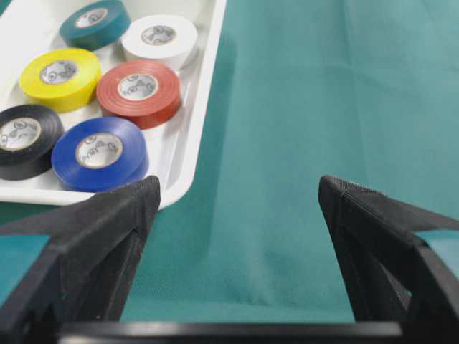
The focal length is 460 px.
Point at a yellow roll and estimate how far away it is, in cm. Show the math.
Location: (59, 80)
Edge pixels: (25, 93), (100, 68)
Size in pixels = √((100 - 25)² + (93 - 68)²) = 79 px
Actual size ≈ 7.1 cm
Distance = focal length · actual size / size in pixels = 460 · 7.1 / 79 = 41.3 cm
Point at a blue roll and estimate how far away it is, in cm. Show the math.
Location: (95, 26)
Edge pixels: (65, 41), (125, 11)
Size in pixels = √((125 - 65)² + (41 - 11)²) = 67 px
Actual size ≈ 6.8 cm
Distance = focal length · actual size / size in pixels = 460 · 6.8 / 67 = 46.7 cm
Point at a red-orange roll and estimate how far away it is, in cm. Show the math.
Location: (139, 91)
Edge pixels: (97, 94), (179, 94)
Size in pixels = 179 - 97 = 82 px
Actual size ≈ 7.4 cm
Distance = focal length · actual size / size in pixels = 460 · 7.4 / 82 = 41.5 cm
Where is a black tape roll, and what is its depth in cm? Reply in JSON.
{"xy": [31, 128], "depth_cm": 39.5}
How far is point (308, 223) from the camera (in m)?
0.34
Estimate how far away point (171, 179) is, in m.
0.37
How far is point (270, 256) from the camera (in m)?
0.33
